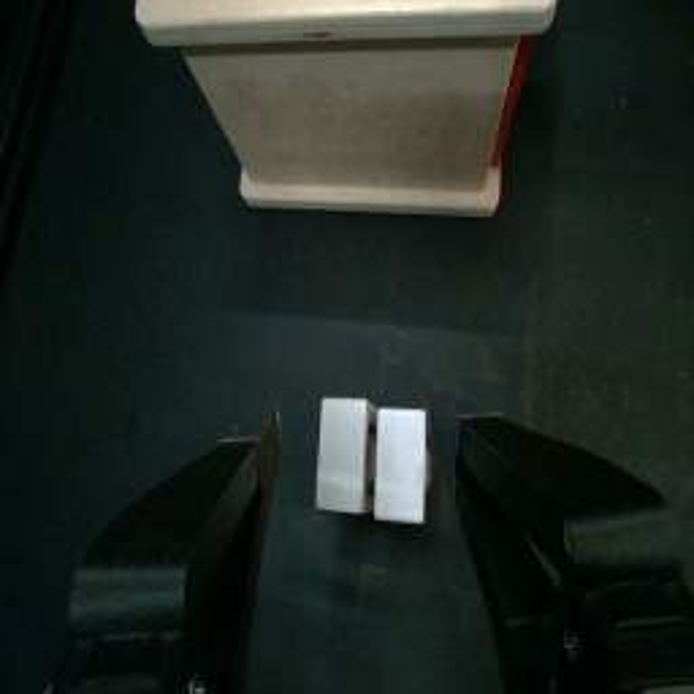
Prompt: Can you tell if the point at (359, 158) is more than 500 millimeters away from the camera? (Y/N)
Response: N.

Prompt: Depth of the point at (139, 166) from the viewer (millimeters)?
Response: 273 millimeters.

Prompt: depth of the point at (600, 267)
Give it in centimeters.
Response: 21.4 centimeters.

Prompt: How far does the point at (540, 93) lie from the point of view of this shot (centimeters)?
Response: 23.6 centimeters.

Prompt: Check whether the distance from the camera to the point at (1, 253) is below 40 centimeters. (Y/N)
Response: Y.

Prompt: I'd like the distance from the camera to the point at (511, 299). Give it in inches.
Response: 8.6 inches.

